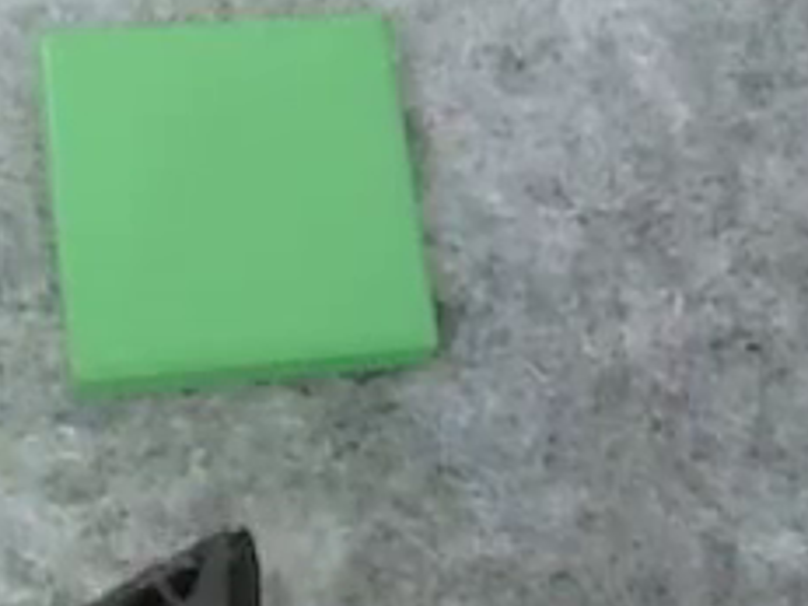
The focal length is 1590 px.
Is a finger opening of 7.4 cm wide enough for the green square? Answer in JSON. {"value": true}
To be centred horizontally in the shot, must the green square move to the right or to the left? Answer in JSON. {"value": "right"}
